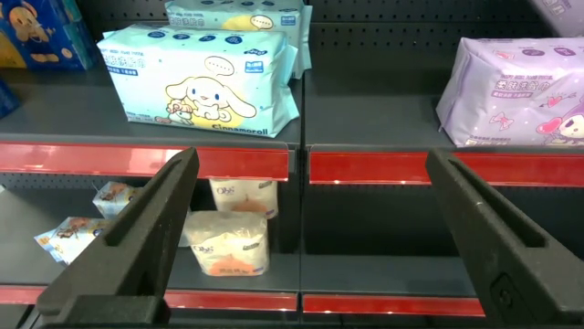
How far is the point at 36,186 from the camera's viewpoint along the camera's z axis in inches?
34.96

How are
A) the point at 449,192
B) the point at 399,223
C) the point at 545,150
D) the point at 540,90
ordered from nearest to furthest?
1. the point at 449,192
2. the point at 540,90
3. the point at 545,150
4. the point at 399,223

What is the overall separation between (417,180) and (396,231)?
432mm

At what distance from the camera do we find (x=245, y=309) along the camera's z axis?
67.4cm

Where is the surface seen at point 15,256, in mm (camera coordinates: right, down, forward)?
(-683, 218, 748)

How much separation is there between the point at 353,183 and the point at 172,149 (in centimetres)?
22.4

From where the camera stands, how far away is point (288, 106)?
1.256 ft

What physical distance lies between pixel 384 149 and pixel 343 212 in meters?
0.45

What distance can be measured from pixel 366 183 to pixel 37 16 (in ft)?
1.85

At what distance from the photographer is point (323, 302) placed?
65.6 centimetres

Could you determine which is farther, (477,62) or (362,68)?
(362,68)

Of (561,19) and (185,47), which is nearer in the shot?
(185,47)

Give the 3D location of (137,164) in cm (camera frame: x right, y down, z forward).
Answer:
(-19.0, -0.6, 37.2)

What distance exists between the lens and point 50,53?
507 mm

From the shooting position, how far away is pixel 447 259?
0.71m

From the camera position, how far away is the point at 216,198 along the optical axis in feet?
2.33

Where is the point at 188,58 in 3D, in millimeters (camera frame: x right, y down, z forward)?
(-109, -118, 319)

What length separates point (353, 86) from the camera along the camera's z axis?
18.64 inches

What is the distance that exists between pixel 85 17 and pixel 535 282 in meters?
0.71

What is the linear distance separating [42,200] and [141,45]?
0.79 metres

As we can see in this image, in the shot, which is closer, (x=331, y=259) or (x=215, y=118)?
(x=215, y=118)

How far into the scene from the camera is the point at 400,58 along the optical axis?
0.54 m

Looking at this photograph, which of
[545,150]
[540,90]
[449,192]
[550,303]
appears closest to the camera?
[550,303]
